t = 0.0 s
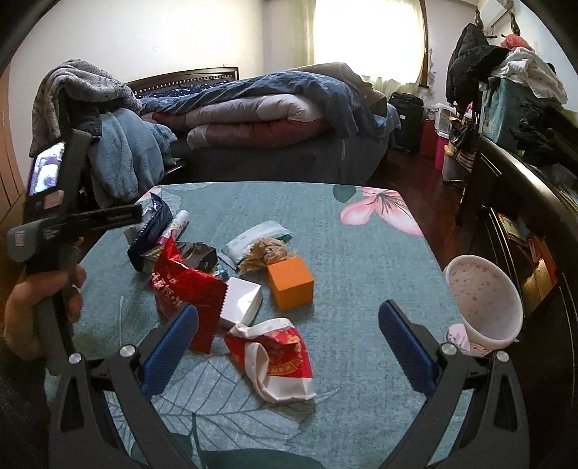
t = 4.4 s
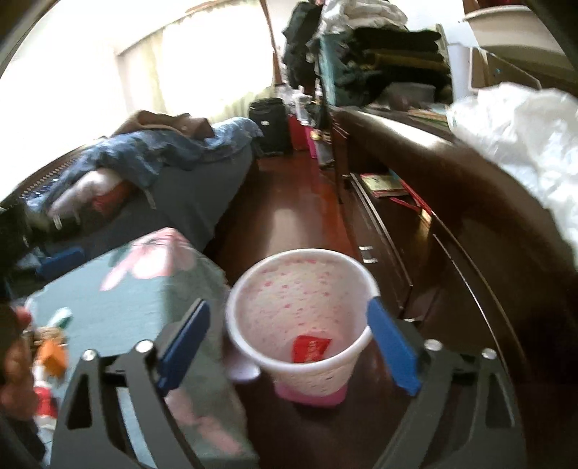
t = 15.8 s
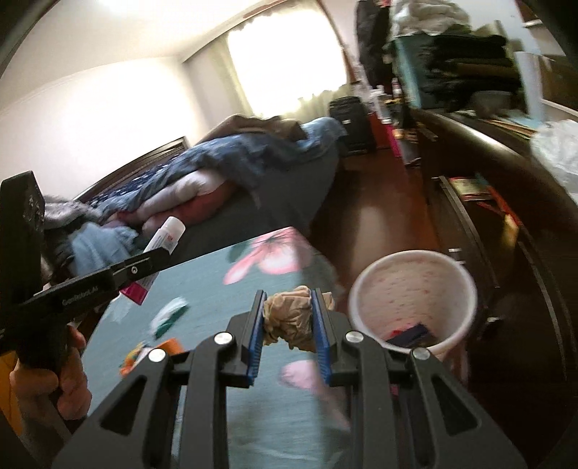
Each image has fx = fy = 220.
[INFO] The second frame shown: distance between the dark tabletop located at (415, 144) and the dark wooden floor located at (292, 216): 1.18 m.
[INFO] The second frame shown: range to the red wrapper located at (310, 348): 0.45 m.
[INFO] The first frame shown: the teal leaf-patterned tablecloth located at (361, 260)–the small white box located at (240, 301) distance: 0.15 m.
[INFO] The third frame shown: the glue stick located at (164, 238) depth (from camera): 0.17 m.
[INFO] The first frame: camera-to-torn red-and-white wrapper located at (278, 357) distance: 0.15 m.
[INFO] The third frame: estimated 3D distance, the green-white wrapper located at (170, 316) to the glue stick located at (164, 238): 0.23 m.
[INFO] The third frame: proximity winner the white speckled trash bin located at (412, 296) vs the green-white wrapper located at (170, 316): The green-white wrapper.
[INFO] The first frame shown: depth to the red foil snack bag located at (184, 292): 0.16 m.
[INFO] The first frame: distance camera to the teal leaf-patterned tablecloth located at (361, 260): 0.26 m.
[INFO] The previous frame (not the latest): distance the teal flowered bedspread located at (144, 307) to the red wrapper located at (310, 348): 0.36 m.
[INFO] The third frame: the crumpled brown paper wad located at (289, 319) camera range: 0.11 m.
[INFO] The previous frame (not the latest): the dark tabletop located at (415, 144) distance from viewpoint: 0.25 m.
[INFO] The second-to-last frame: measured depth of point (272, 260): 0.38 m.
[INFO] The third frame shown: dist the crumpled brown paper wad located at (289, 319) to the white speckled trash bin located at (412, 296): 0.44 m.
